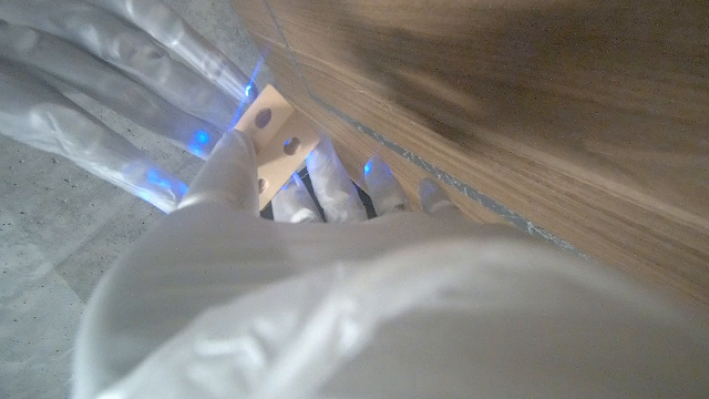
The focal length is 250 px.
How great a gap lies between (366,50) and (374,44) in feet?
0.058

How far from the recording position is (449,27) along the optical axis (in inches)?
6.08

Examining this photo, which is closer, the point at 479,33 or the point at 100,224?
the point at 479,33

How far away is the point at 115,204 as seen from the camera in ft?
1.886

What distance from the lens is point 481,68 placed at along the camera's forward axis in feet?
0.509

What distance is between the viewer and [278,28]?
386 millimetres

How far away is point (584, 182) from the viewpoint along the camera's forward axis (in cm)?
14.8

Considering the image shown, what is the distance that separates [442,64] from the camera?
0.580 feet

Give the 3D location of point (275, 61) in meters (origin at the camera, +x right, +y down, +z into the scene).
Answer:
(-0.156, -0.280, 0.519)

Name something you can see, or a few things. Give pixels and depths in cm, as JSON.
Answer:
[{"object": "block", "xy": [277, 141], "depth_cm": 11.8}]

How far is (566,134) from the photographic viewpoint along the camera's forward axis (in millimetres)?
139

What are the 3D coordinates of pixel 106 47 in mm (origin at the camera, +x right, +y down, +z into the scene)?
(-119, -72, 121)

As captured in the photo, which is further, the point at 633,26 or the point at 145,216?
the point at 145,216

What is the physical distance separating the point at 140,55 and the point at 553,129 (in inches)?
9.05

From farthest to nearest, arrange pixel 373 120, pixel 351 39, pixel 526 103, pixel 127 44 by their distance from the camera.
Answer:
pixel 373 120, pixel 351 39, pixel 526 103, pixel 127 44

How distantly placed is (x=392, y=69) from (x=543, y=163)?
140 millimetres

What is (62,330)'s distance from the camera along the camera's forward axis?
0.651 metres

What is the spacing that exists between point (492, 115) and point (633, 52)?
73 millimetres
